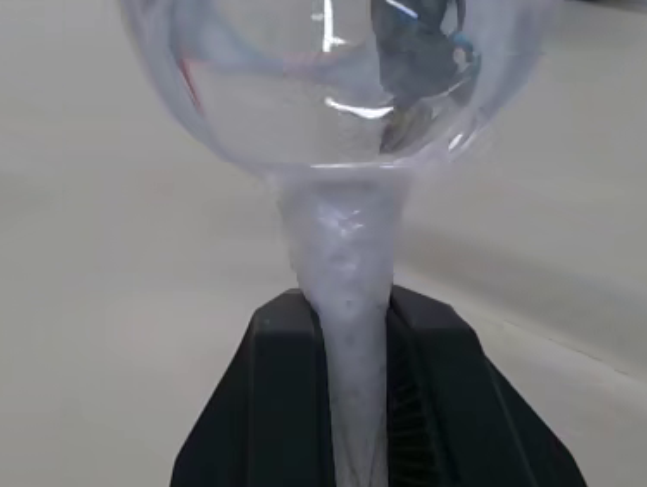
What distance is pixel [483, 394] from the camera at?
(A) 3.0 centimeters
(B) 7.0 centimeters
(C) 4.6 centimeters
(D) 10.6 centimeters
(B)
What distance is pixel [483, 303] from the camera at?
(A) 98.7 centimeters
(B) 47.1 centimeters
(C) 22.5 centimeters
(C)
What distance is pixel [480, 382] from the camera at?
(A) 7.1 centimeters
(B) 3.5 centimeters
(C) 1.7 centimeters
(A)
What distance is pixel [525, 422] from the camera at?
(A) 6.9 centimeters
(B) 2.4 centimeters
(C) 4.1 centimeters
(A)
What distance is pixel [235, 365] from the camera at?
(A) 7.3 centimeters
(B) 4.2 centimeters
(A)
